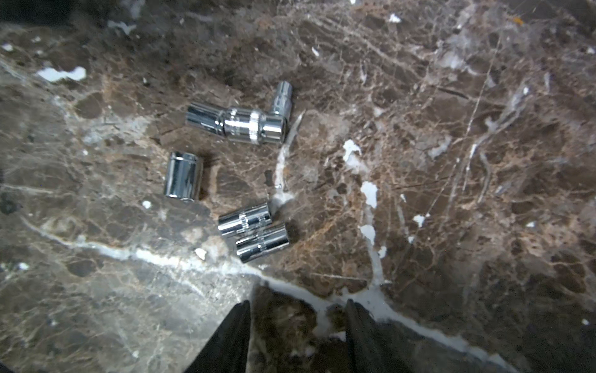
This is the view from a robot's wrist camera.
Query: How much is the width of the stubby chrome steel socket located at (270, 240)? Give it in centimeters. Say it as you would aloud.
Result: One centimetre
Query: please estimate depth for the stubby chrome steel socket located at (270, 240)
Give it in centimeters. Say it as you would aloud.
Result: Ten centimetres
